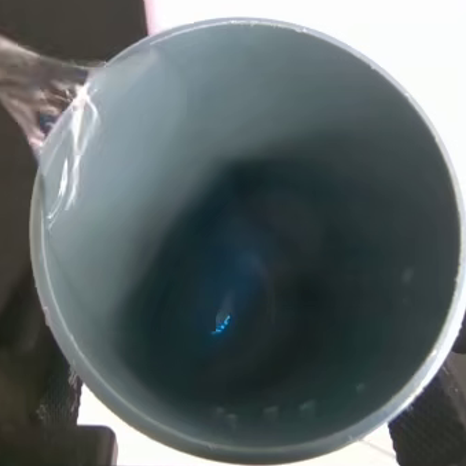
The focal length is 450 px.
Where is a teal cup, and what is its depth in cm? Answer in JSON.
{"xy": [238, 128], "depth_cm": 10.0}
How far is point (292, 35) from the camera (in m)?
0.07
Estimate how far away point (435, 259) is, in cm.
7.5
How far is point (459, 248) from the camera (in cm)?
6.8
